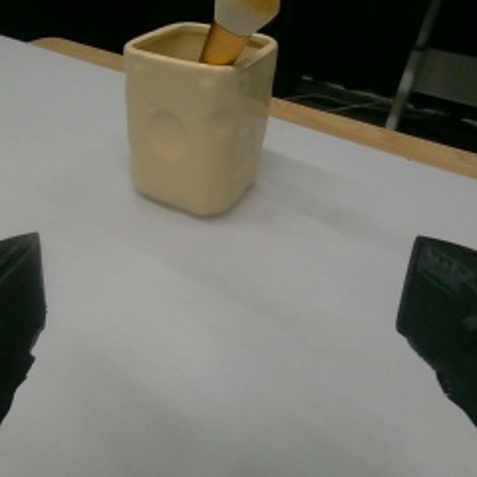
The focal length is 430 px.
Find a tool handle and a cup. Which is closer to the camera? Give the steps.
Tool handle: pixel (231, 24), depth ≈ 21.9 cm
Cup: pixel (201, 118), depth ≈ 25.8 cm
Compare the depths: 21.9 < 25.8
Closer to the camera: tool handle
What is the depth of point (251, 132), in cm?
29.0
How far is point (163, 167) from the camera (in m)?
0.297
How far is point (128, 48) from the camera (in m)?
0.264
